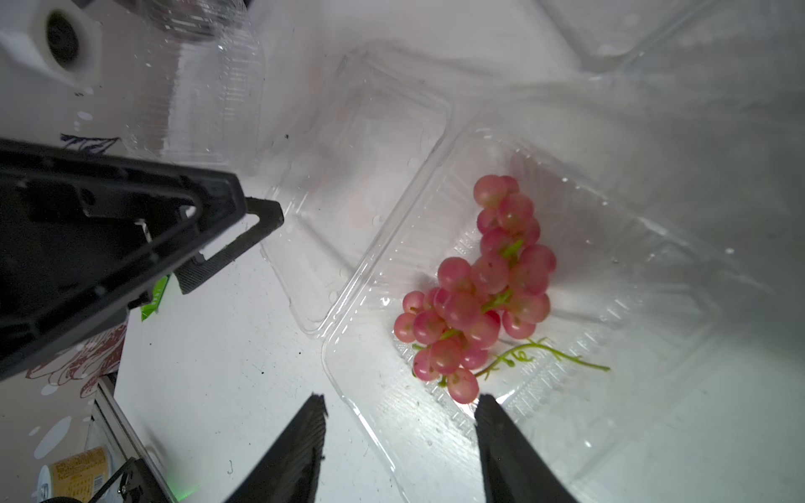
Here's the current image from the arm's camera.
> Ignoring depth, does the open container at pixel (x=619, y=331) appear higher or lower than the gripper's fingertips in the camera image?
The open container at pixel (x=619, y=331) is higher in the camera image.
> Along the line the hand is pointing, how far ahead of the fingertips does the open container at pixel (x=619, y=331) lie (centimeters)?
The open container at pixel (x=619, y=331) is 5.5 cm ahead.
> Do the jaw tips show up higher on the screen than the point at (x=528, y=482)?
Yes.
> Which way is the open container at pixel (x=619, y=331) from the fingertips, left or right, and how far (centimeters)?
That's 11.7 cm to the right.
